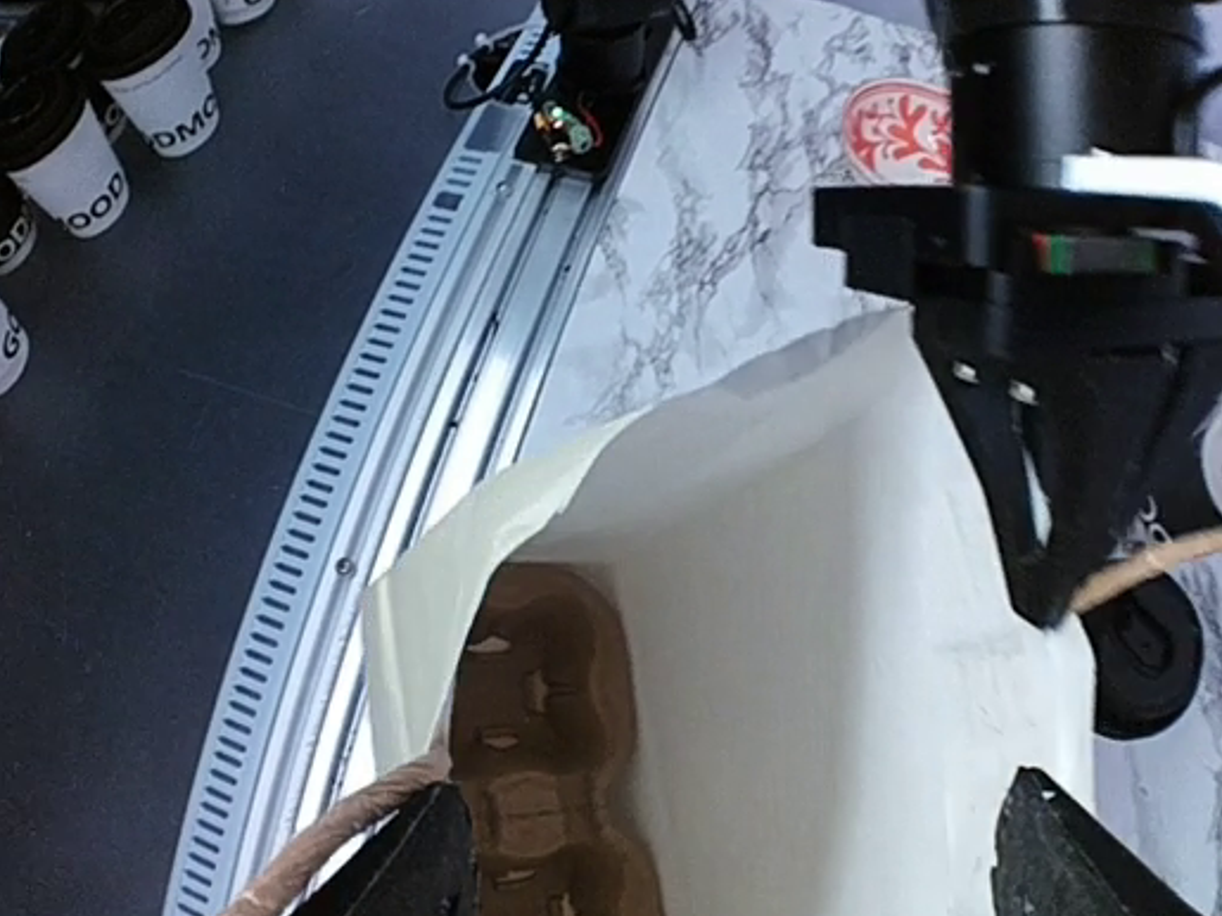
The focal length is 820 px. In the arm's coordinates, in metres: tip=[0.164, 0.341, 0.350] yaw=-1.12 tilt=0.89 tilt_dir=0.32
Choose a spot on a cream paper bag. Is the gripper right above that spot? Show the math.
Cream paper bag: at (819, 836)
Spot straight below the gripper: (641, 781)
Gap right in the image ≈ 0.055 m
Gap up in the image ≈ -0.018 m
Image right, in the arm's axes = (cos(yaw), sin(yaw)) = (cos(-1.12), sin(-1.12)) = (0.436, -0.900)
Image up, in the arm's axes = (-sin(yaw), cos(yaw)) = (0.900, 0.436)
Move = gap right × image right + gap up × image up = 0.055 × (0.436, -0.900) + (-0.018) × (0.900, 0.436) = (0.008, -0.057) m
New position = tip + move = (0.164, 0.341) + (0.008, -0.057) = (0.172, 0.284) m
Length of the move = √(0.008² + (-0.057)²) = 0.058 m
Lined up (within 0.02 m)? 0.058 ≥ 0.02, so no
